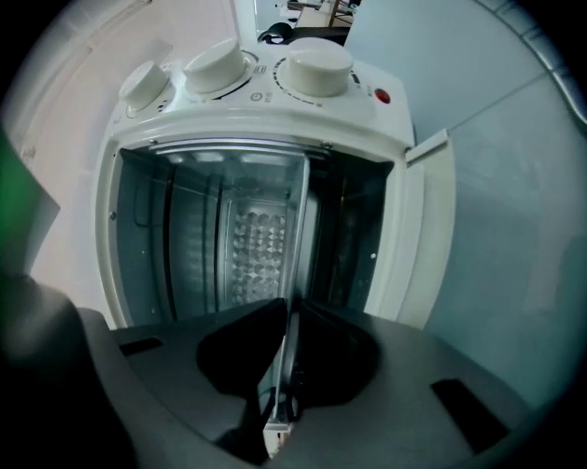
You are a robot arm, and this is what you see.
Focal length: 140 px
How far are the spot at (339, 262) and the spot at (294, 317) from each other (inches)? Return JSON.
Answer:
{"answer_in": 2.7}
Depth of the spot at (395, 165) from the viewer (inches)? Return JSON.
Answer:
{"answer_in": 2.8}
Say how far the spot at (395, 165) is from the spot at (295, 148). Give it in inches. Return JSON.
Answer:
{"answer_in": 2.8}
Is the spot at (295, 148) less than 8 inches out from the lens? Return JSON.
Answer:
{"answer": true}
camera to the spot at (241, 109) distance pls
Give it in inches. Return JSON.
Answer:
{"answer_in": 2.2}
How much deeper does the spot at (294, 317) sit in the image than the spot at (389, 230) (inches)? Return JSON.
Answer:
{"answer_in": 1.0}
